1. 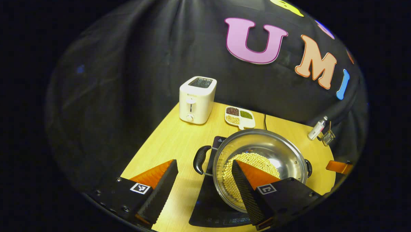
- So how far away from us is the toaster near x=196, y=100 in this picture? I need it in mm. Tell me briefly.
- The depth is 373mm.
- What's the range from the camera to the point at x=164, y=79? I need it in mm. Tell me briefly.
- That's 625mm.
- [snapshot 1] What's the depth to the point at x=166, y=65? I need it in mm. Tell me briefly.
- Depth: 583mm.
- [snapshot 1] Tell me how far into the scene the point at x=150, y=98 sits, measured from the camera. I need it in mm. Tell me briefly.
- Looks like 617mm.
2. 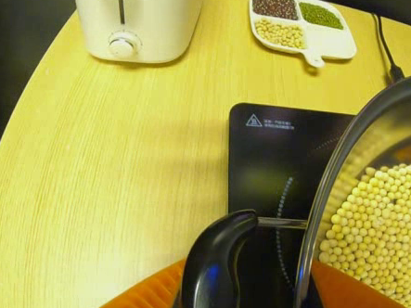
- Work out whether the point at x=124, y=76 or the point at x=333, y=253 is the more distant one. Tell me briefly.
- It's the point at x=124, y=76.
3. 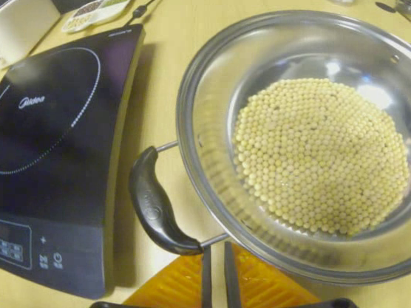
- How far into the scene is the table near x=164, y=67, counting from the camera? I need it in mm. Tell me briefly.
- It's roughly 290mm from the lens.
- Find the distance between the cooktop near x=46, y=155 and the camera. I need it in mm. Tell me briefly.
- It's about 192mm away.
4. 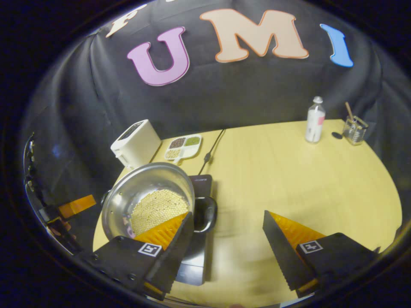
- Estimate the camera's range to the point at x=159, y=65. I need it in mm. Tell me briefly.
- It's 409mm away.
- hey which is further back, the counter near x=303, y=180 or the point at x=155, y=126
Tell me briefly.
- The point at x=155, y=126 is further away.
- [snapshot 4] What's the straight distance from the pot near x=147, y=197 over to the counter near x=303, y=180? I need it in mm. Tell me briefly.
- Roughly 432mm in a straight line.
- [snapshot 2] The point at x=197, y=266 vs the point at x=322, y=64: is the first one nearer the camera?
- Yes
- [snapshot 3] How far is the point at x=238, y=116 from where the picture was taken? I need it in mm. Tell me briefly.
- The camera is 226mm from the point at x=238, y=116.
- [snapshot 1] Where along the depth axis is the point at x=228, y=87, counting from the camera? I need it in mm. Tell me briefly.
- Its depth is about 590mm.
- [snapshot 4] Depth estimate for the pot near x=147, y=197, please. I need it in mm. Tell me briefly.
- The depth is 322mm.
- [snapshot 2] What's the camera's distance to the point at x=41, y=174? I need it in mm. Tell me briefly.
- Roughly 241mm.
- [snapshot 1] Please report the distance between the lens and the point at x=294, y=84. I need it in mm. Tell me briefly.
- About 441mm from the camera.
